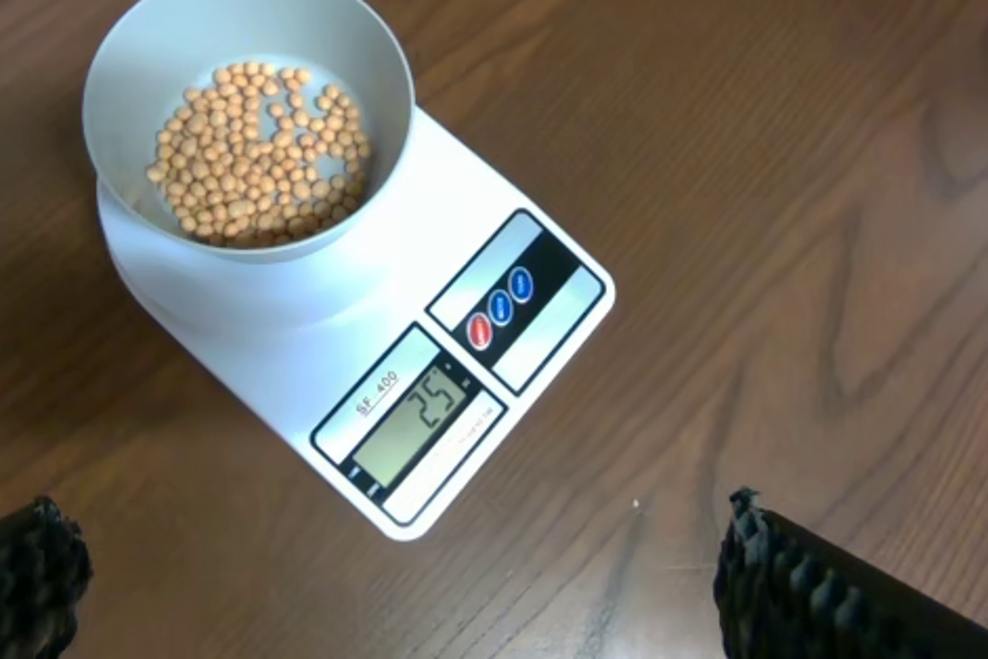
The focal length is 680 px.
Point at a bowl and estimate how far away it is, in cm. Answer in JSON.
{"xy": [252, 11], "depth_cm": 28.0}
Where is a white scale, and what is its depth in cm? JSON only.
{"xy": [391, 341], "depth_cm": 29.1}
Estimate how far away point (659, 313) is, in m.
0.326
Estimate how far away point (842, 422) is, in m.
0.318
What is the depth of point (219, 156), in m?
0.278
